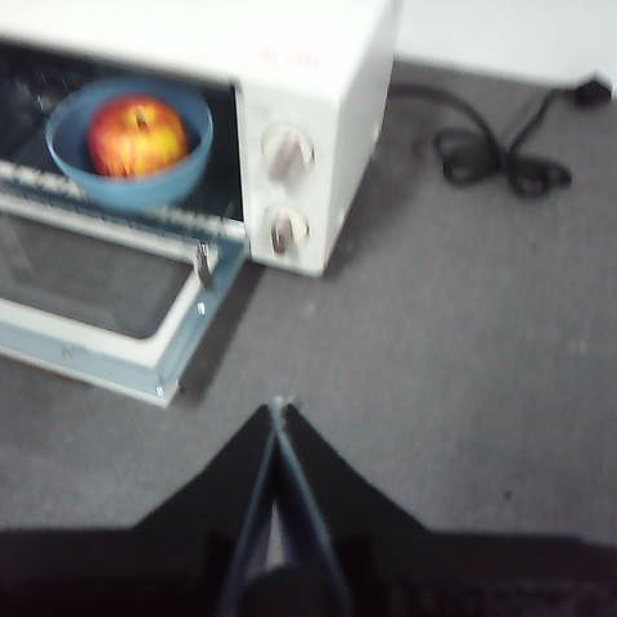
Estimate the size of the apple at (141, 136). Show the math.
Actual span ≈ 7.2 cm
Edge pixels: (88, 136), (185, 136)
Span in pixels = 185 − 88 = 97 px
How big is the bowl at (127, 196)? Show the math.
Actual span ≈ 11.5 cm
Edge pixels: (48, 149), (211, 141)
Span in pixels = √((211 − 48)² + (149 − 141)²) = 163 px
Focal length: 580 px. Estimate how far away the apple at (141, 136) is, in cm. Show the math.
Depth = focal length × actual span / span in pixels = 580 × 7.2 / 97 = 43.1 cm
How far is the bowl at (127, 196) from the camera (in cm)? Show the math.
Depth = focal length × actual span / span in pixels = 580 × 11.5 / 163 = 40.9 cm
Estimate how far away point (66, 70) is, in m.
0.546
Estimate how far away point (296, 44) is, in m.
0.374
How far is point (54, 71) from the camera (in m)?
0.554
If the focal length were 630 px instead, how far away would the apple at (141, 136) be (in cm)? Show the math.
Depth = focal length × actual span / span in pixels = 630 × 7.2 / 97 = 46.8 cm
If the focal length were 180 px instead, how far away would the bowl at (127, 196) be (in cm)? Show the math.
Depth = focal length × actual span / span in pixels = 180 × 11.5 / 163 = 12.7 cm
